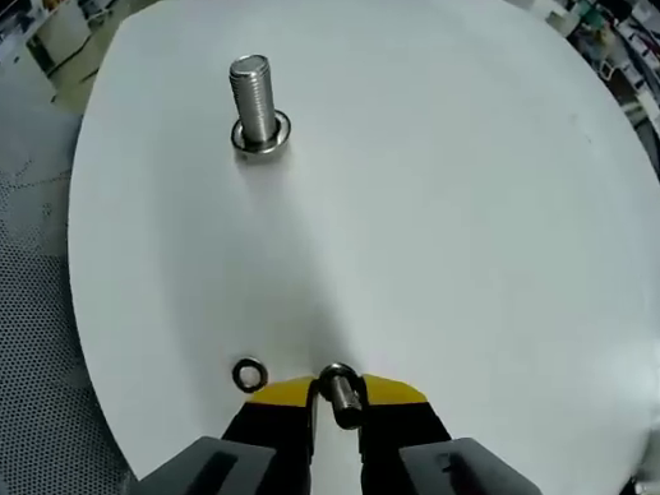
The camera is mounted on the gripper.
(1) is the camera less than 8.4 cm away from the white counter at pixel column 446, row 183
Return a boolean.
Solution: False
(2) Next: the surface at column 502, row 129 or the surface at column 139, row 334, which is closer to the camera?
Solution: surface at column 139, row 334
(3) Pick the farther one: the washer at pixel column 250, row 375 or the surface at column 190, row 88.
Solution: surface at column 190, row 88
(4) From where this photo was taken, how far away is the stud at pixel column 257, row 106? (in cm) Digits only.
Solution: 12.0
